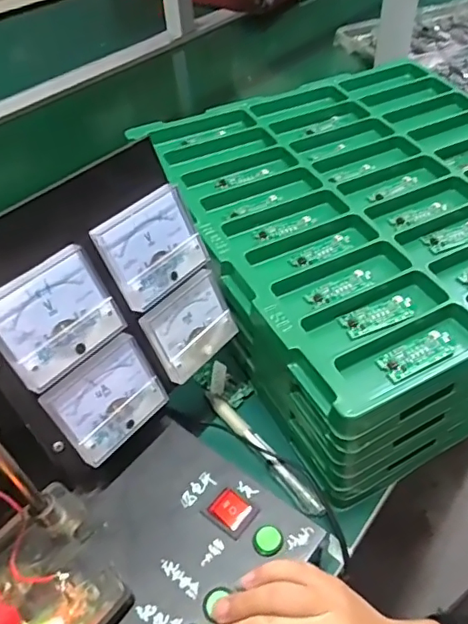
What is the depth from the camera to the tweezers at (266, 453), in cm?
41.0
